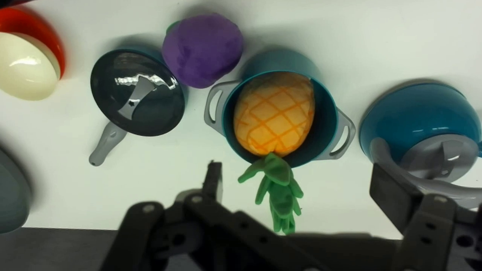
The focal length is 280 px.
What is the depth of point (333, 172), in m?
0.40
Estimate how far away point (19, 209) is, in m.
0.47
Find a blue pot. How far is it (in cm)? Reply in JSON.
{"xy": [282, 60], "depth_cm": 27.0}
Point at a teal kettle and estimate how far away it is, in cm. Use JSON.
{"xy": [418, 113], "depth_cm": 28.8}
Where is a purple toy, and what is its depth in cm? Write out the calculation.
Pixel: (203, 49)
Opposite edges: (170, 70), (234, 23)
Size in pixels = √((234 - 170)² + (70 - 23)²) = 79 px
Real size ≈ 7.9 cm
Depth = focal length × real size / size in pixels = 280 × 7.9 / 79 = 28.0 cm
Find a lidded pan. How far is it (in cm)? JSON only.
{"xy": [139, 97], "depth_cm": 31.3}
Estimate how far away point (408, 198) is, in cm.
12.5
